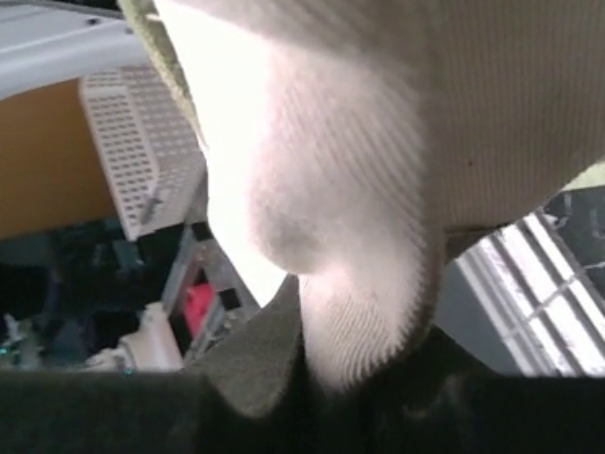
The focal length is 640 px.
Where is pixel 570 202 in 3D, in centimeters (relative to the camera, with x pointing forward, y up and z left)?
(39.5, 1.5, -17.1)

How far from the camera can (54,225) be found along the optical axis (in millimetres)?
1466

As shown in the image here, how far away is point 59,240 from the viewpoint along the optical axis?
9.343 ft

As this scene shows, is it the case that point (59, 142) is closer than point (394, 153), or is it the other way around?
point (394, 153)

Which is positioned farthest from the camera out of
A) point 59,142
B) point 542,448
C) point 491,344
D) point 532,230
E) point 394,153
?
point 59,142

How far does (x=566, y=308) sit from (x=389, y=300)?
0.373m

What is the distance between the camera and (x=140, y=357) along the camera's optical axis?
1092mm

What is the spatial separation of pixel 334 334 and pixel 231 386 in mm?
19

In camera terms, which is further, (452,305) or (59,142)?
(59,142)

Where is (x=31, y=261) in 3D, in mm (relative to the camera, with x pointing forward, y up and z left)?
(2776, -138, 1127)

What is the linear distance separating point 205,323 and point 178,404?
3.152ft

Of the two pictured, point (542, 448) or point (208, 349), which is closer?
point (542, 448)

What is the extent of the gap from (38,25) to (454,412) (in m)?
0.486

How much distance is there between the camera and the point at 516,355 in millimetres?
464

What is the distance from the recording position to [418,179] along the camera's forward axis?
7.4cm

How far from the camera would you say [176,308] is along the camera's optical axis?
1126 mm

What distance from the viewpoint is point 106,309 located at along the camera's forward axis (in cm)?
307.4

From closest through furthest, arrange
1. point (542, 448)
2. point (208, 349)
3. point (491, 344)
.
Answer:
point (542, 448)
point (491, 344)
point (208, 349)

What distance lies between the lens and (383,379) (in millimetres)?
75

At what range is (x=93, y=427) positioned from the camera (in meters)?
0.033

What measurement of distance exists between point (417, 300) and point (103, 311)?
3181 mm

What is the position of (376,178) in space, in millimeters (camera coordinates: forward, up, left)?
(77, 6, -9)

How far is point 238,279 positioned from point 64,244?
2212mm
